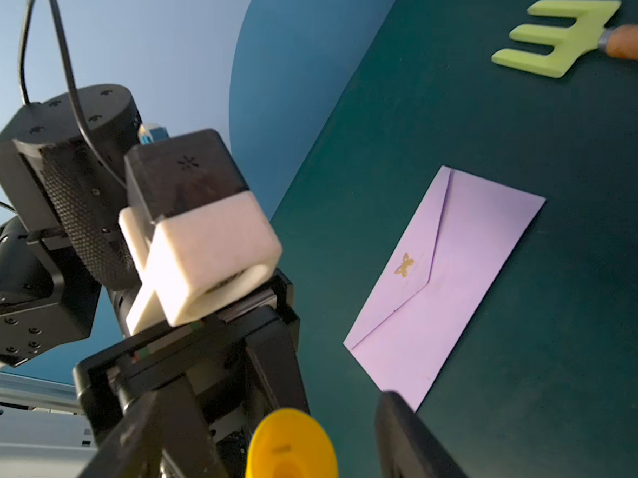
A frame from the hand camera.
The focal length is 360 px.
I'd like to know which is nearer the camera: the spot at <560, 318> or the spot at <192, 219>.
The spot at <192, 219>.

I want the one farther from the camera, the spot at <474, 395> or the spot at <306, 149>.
The spot at <306, 149>.

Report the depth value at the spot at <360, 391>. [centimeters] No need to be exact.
41 centimeters.

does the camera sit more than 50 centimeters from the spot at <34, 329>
No.

